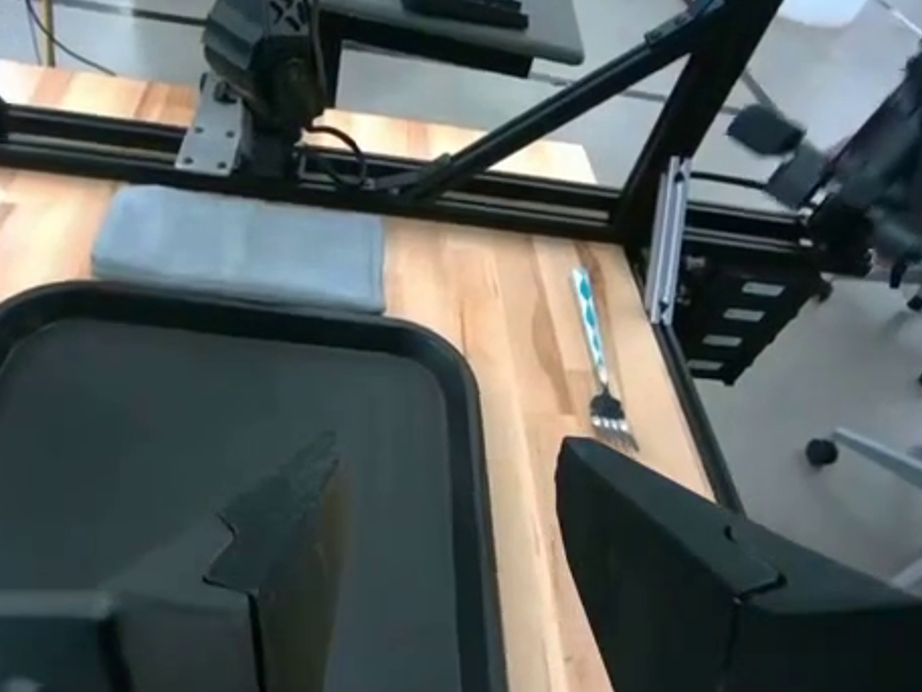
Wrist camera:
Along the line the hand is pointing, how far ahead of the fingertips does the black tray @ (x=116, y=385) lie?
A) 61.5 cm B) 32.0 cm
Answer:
B)
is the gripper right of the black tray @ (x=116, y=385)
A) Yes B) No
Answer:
A)
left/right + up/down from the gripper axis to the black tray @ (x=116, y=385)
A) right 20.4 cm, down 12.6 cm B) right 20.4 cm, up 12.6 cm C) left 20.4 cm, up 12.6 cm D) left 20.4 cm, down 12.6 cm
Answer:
D)
